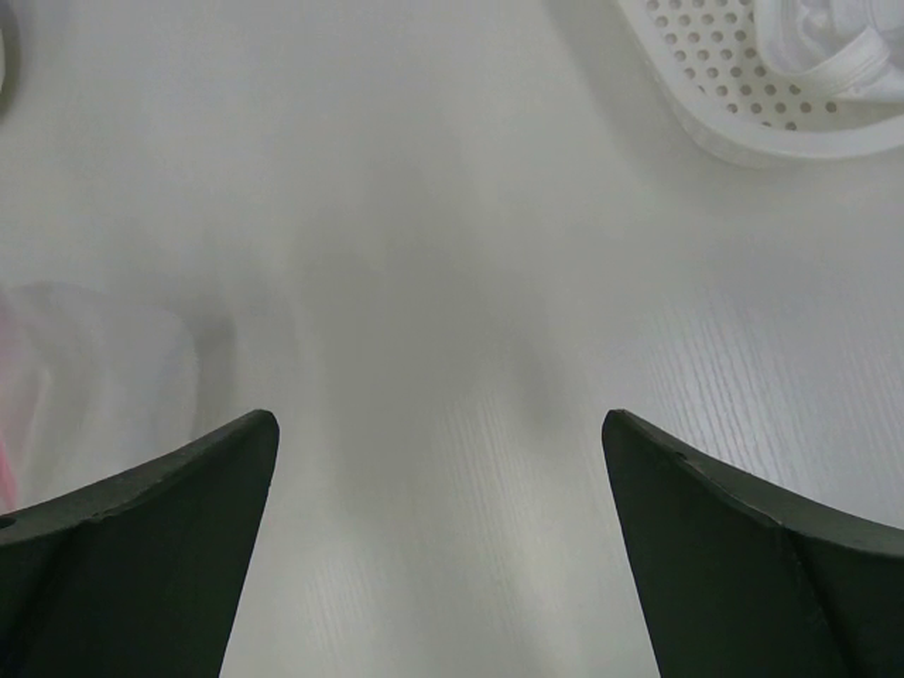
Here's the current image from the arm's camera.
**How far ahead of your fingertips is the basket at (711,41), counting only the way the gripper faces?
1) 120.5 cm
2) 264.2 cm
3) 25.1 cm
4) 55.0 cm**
3

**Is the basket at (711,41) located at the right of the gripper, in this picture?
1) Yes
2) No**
1

